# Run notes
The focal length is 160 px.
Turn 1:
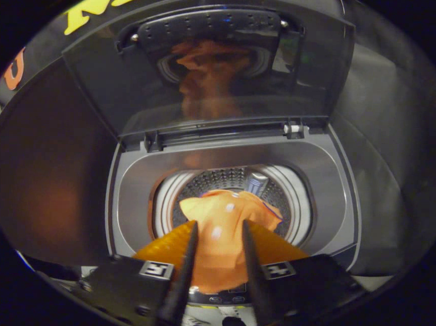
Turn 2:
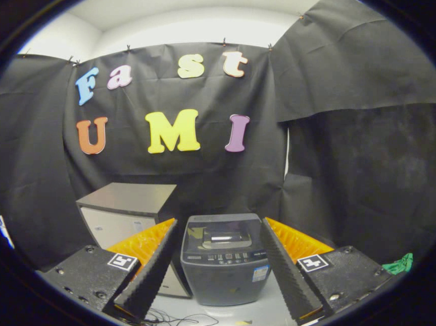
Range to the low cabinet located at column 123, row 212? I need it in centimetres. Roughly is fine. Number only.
46

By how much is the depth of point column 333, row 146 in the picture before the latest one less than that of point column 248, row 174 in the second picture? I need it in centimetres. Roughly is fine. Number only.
96

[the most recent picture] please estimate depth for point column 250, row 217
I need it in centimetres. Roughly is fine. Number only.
81

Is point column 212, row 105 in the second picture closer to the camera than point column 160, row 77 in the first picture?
no

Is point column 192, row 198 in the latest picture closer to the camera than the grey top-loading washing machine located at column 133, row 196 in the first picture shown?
no

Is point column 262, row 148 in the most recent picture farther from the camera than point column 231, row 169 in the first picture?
yes

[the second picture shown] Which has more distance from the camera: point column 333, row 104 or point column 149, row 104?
point column 149, row 104

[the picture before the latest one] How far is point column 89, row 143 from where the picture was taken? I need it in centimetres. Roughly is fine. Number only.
22

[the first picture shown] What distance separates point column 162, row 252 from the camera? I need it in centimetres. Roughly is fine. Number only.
9

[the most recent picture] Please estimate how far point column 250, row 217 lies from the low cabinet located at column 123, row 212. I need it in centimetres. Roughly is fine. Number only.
61

